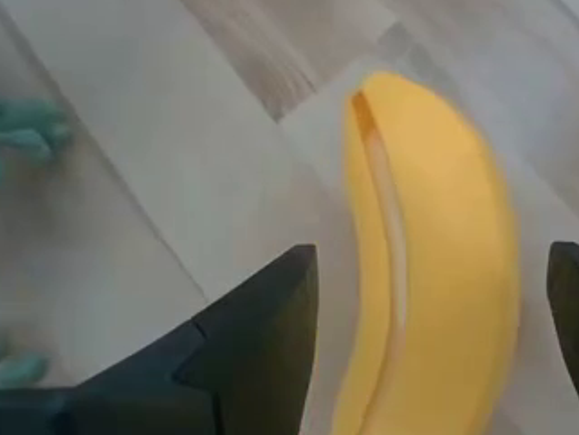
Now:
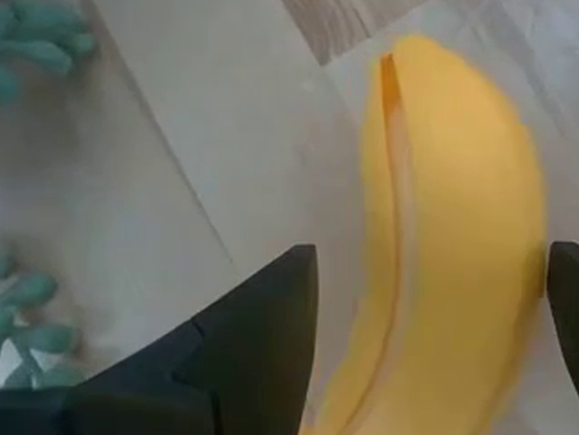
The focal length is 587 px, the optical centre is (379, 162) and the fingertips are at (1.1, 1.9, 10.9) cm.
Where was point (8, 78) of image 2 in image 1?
out of view
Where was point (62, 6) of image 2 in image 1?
[36, 101]
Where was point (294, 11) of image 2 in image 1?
[246, 78]
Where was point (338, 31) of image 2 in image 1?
[287, 90]
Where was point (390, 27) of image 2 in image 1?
[333, 81]
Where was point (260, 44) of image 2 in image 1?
[219, 110]
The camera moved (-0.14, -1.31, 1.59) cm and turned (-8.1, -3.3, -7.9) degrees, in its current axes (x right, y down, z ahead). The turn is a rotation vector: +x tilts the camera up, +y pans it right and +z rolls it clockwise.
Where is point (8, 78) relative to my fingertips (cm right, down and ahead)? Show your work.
Same point in image 1: out of view, so can't triangulate
Depth by eye ≈ 12.5 cm
Right of the camera = (x - centre x) × depth / focal length = (8 - 379) × 12.5 / 587 = -7.9 cm
Down from the camera = (y - centre y) × depth / focal length = (78 - 162) × 12.5 / 587 = -1.8 cm
Offset = (right, down, depth) - fingertips = (-7.9, -1.8, 12.5) - (1.1, 1.9, 10.9) = (-9.0, -3.7, 1.6) cm
If I closed now, would that point be between the fingertips? no
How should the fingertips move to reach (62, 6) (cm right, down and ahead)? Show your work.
Same point in image 1: (36, 101)
Lens distortion: small
With the camera's turn undone = (36, 101) rotated by (8.1, 3.3, 7.9) degrees = (88, -26)
Parallax in y = -26 - 6 = -32 px
Pixels from centre = -26 - 162 = -188 px
Depth = (focal length × move down - pixels from centre × move ahead) / parallax = (587 × (-1.31) - (-188) × 1.59) / (-32) = (-768.97 - (-298.92)) / (-32) = -470.05 / (-32) = 14.7 cm
Right of the camera = (x - centre x) × depth / focal length = (62 - 379) × 14.7 / 587 = -7.9 cm
Down from the camera = (y - centre y) × depth / focal length = (6 - 162) × 14.7 / 587 = -3.9 cm
Offset = (right, down, depth) - fingertips = (-7.9, -3.9, 14.7) - (1.1, 1.9, 10.9) = (-9.0, -5.8, 3.8) cm
If I closed now, would that point be between the fingertips? no
